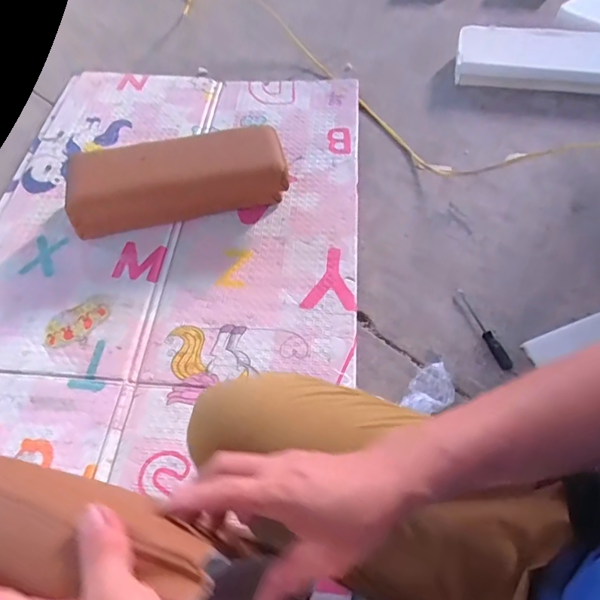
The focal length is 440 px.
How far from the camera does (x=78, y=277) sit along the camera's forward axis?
0.873m

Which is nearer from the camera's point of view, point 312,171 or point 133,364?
point 133,364

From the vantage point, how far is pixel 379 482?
0.285 meters

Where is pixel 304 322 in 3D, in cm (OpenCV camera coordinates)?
(0.8, 4.2, 80.8)

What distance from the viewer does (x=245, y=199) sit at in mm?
935

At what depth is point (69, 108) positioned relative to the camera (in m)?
1.104

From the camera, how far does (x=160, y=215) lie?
93.0cm

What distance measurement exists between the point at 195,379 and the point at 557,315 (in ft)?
2.173

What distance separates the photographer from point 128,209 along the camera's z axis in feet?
2.929

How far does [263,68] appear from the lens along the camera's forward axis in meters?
1.302

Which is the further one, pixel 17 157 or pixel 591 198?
pixel 17 157

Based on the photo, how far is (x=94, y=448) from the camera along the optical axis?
2.260ft

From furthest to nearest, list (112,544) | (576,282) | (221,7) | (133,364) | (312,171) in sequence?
(221,7)
(312,171)
(576,282)
(133,364)
(112,544)

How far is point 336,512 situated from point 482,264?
72.6 centimetres

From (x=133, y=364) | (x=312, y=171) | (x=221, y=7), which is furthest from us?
(x=221, y=7)

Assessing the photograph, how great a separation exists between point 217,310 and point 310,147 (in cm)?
47.1

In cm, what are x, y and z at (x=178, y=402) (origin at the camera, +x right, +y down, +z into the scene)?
(-20.2, 17.0, 73.3)

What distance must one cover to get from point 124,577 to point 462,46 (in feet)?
4.224

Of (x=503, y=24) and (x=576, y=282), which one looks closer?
(x=576, y=282)

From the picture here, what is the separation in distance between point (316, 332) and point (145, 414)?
32.0cm

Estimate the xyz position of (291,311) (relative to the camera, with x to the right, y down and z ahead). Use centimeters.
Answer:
(-1.6, 2.2, 82.3)

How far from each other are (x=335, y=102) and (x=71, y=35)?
98.0 centimetres

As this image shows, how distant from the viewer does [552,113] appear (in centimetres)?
107.3
